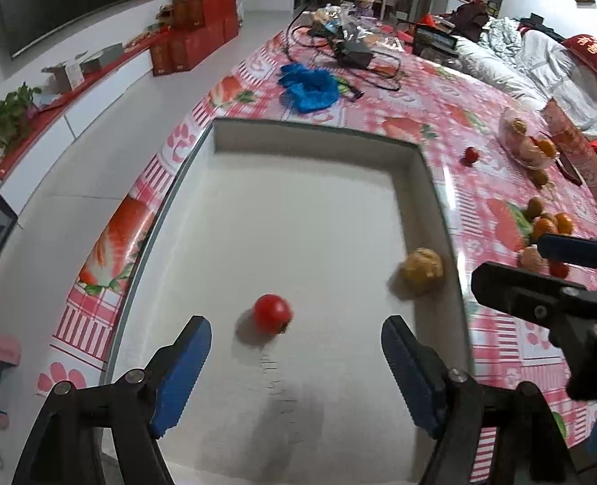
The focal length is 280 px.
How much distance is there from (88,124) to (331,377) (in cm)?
177.1

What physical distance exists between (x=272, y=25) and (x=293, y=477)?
3.794 meters

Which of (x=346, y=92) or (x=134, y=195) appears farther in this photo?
(x=346, y=92)

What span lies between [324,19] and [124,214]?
1085 mm

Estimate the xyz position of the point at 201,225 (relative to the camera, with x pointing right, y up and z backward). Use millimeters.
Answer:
(-77, 14, -210)

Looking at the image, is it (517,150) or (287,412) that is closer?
(287,412)

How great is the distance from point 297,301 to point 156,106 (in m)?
1.662

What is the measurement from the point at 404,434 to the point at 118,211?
0.830ft

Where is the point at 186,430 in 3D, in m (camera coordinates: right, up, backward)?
(-0.066, -0.111, -0.126)

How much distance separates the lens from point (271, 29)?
8.087ft

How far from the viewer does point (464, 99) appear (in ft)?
1.404

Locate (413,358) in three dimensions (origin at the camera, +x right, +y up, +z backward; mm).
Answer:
(39, -39, -81)

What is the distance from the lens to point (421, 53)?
2.448ft

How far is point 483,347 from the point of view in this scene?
6.57 inches

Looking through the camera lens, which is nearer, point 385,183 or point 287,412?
point 287,412

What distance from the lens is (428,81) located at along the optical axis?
450 mm

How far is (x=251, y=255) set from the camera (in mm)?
198

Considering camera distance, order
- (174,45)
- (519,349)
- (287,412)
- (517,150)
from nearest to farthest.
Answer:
1. (287,412)
2. (519,349)
3. (517,150)
4. (174,45)

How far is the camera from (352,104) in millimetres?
347

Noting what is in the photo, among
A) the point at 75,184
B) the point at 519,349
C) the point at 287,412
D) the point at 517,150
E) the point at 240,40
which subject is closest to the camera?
the point at 287,412

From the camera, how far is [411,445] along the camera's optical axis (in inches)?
5.04

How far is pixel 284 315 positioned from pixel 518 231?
0.904 feet

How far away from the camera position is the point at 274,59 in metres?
0.426
